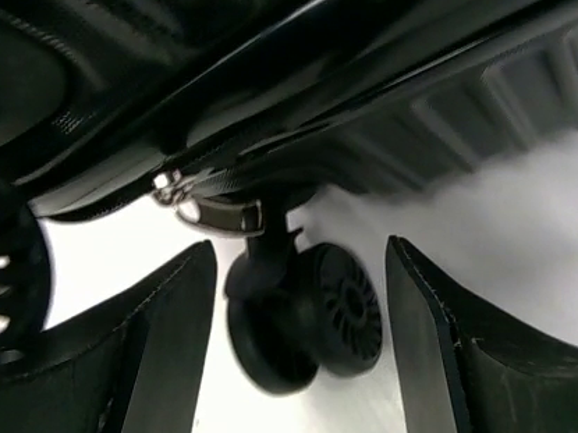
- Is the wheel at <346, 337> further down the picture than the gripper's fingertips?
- Yes.
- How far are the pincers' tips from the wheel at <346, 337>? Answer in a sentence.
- The distance separating the wheel at <346, 337> from the fingertips is 7.0 cm.
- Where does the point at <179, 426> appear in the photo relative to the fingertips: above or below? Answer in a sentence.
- The point at <179, 426> appears below the fingertips in the photo.
